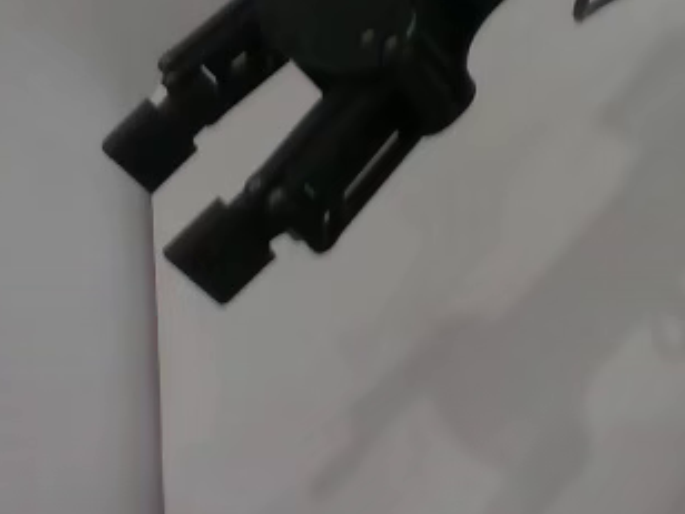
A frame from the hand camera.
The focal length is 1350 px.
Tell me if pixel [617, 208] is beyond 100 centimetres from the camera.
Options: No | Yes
No
